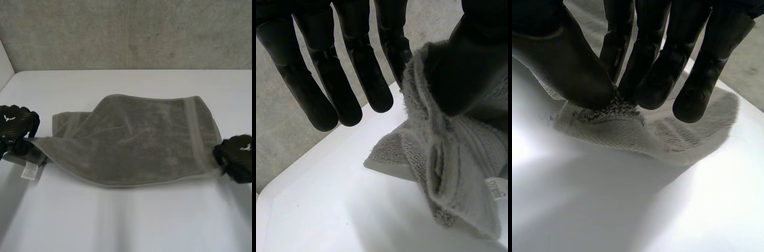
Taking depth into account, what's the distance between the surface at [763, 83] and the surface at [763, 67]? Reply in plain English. My estimate is 44 mm.
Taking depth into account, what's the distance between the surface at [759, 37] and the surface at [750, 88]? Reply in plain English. My estimate is 143 mm.
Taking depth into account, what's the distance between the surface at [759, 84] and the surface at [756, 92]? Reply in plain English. My estimate is 23 mm.
